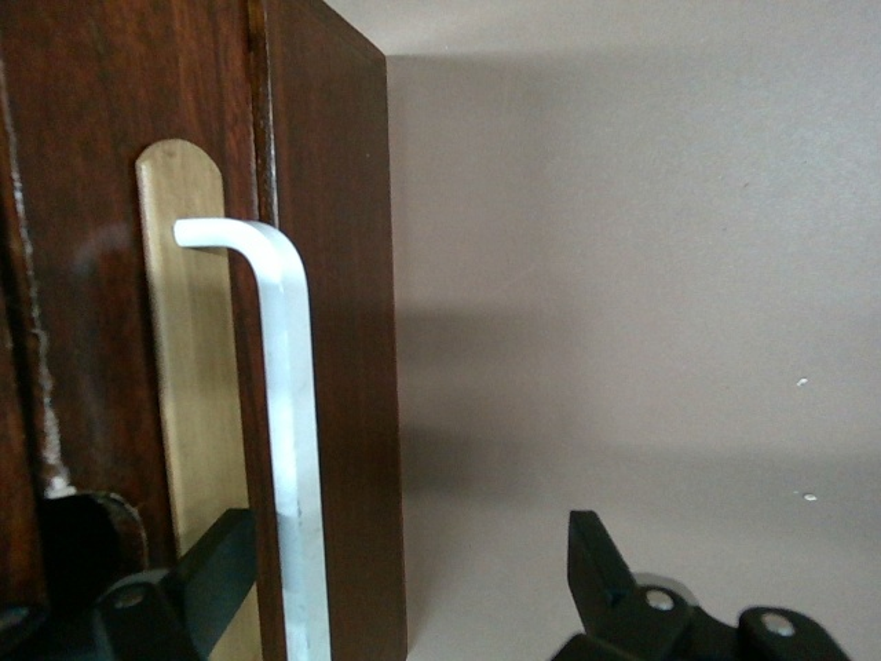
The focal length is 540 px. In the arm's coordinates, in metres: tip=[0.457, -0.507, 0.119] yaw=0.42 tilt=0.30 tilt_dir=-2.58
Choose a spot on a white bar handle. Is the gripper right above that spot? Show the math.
White bar handle: at (277, 265)
Spot straight below the gripper: (496, 420)
Error right in the picture: about -0.023 m
Error up in the picture: about 0.085 m
Picture right, in the arm's axes = (cos(yaw), sin(yaw)) = (cos(0.42), sin(0.42)) = (0.913, 0.408)
Picture up, in the arm's axes = (-sin(yaw), cos(yaw)) = (-0.408, 0.913)
Move = error right * picture right + error up * picture up = -0.023 * (0.913, 0.408) + 0.085 * (-0.408, 0.913) = (-0.056, 0.068) m
Target = tip + move = (0.457, -0.507) + (-0.056, 0.068) = (0.401, -0.439) m
Distance to move = sqrt((-0.056)^2 + 0.068^2) = 0.088 m
Lined up (within 0.02 m)? 0.088 >= 0.02, so no
